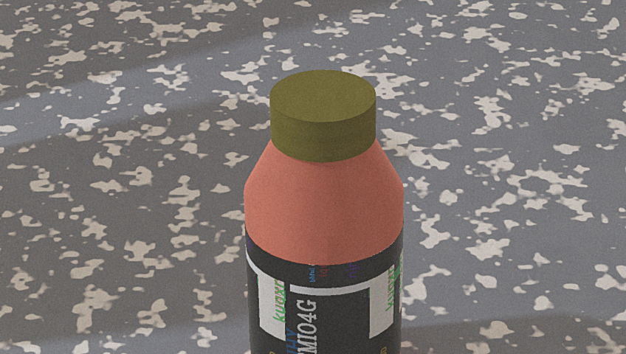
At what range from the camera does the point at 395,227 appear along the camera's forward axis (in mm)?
469

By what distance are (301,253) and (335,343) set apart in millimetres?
33

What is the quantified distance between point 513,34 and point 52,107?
0.20 metres

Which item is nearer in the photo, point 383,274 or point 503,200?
point 383,274

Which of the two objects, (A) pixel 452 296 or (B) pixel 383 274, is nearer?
(B) pixel 383 274

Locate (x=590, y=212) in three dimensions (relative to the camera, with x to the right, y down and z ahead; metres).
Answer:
(0.101, 0.013, 0.593)

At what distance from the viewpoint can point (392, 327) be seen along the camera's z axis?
48.7cm

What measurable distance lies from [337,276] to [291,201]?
0.085 ft

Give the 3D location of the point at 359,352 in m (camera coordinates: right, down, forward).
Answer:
(0.014, 0.052, 0.481)

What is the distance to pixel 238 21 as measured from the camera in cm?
72.5

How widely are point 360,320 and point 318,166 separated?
2.00 inches

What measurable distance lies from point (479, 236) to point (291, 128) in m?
0.15

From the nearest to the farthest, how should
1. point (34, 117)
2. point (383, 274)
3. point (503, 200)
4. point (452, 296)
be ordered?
1. point (383, 274)
2. point (452, 296)
3. point (503, 200)
4. point (34, 117)

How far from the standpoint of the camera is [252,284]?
1.580ft

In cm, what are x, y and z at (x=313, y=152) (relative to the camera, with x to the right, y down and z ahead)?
(0.0, -0.7, 45.1)

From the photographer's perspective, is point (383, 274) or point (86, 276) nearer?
point (383, 274)

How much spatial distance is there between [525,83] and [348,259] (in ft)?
0.77

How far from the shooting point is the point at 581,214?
592mm

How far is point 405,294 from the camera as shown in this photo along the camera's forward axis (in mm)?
552

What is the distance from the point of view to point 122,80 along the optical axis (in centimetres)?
68.1

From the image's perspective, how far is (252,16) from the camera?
729 mm

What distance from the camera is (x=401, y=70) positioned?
0.69 meters

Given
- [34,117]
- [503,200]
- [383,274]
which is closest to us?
[383,274]
